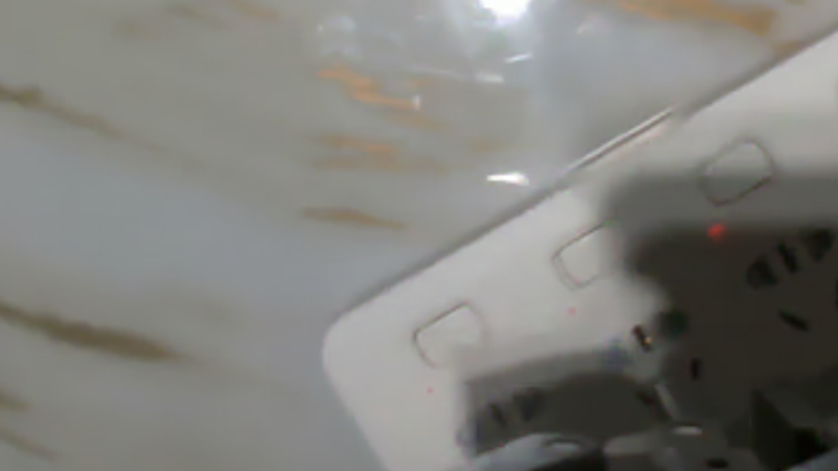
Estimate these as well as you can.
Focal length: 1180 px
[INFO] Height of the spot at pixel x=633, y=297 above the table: 3 cm
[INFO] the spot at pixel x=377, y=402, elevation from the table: 3 cm
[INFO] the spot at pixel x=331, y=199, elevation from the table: 0 cm
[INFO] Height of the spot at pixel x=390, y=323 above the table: 3 cm
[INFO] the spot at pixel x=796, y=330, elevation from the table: 3 cm
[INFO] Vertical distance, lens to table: 32 cm
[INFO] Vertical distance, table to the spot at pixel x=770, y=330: 3 cm
